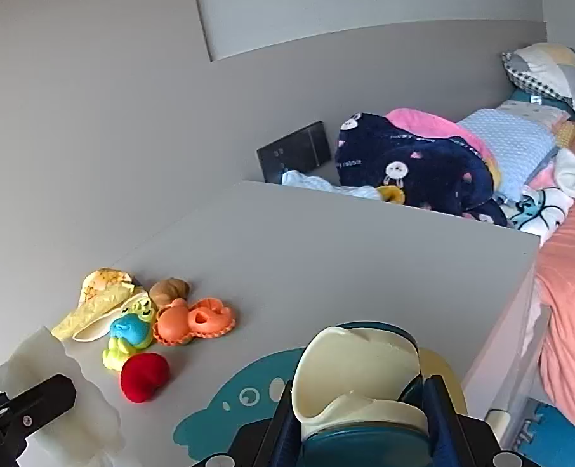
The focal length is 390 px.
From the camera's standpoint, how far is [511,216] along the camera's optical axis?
0.751 meters

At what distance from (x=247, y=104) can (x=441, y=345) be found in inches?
21.15

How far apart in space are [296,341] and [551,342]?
64.1cm

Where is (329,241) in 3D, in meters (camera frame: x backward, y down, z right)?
(-0.434, 0.009, 0.047)

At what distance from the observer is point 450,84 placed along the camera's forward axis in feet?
3.797

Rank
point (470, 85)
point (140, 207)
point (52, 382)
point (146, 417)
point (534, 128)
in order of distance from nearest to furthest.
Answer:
point (52, 382) < point (146, 417) < point (140, 207) < point (534, 128) < point (470, 85)

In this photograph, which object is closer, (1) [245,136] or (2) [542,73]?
(1) [245,136]

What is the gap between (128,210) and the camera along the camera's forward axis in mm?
556

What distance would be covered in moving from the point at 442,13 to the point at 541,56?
75.6 centimetres

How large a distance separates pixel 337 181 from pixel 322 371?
29.51 inches

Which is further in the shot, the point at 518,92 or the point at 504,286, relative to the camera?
the point at 518,92

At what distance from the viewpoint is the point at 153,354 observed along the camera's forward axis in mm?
316

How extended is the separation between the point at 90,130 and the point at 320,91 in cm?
46.3

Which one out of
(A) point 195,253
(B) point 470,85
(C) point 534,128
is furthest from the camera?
(B) point 470,85

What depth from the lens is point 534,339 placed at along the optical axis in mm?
593

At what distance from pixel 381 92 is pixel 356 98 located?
99 millimetres

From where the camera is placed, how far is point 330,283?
1.205ft

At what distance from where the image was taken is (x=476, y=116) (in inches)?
40.44

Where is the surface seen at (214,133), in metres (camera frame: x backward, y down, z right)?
(-0.632, -0.167, -0.124)

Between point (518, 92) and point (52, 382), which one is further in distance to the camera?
point (518, 92)

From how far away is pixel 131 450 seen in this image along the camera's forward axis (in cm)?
25.6

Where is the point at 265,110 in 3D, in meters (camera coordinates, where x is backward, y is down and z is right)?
(-0.692, -0.226, -0.046)

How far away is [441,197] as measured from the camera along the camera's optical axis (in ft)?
1.909
